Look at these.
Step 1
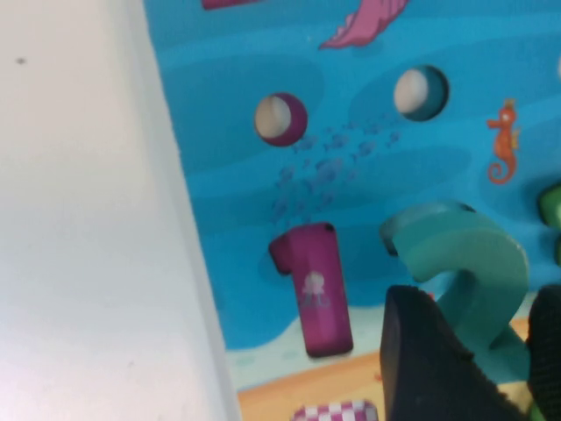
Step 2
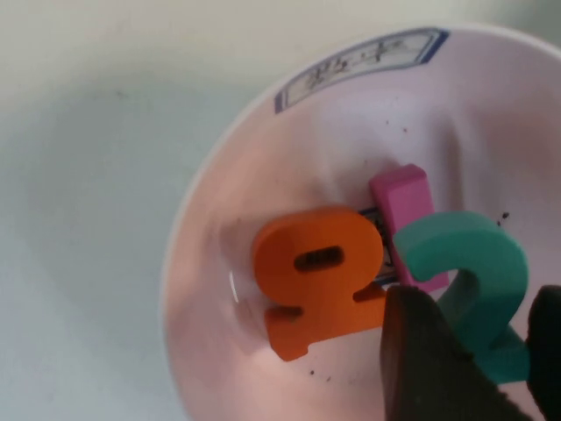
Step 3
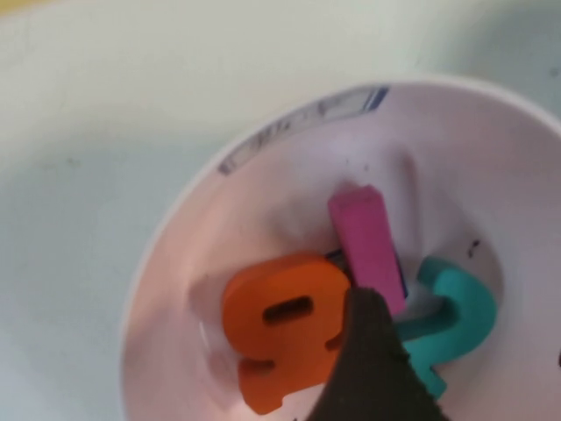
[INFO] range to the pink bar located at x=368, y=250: 15 cm
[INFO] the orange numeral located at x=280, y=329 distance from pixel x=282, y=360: 1 cm
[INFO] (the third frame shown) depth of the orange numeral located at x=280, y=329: 15 cm
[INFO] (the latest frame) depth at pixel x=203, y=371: 16 cm
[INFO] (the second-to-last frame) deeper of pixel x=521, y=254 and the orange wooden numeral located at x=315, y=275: the orange wooden numeral located at x=315, y=275
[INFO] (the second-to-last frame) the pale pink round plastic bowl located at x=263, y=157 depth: 15 cm
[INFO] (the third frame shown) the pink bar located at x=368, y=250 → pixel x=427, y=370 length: 4 cm
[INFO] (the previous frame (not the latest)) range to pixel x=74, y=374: 16 cm
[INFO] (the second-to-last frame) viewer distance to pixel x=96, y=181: 15 cm
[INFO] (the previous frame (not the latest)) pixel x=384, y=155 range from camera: 16 cm
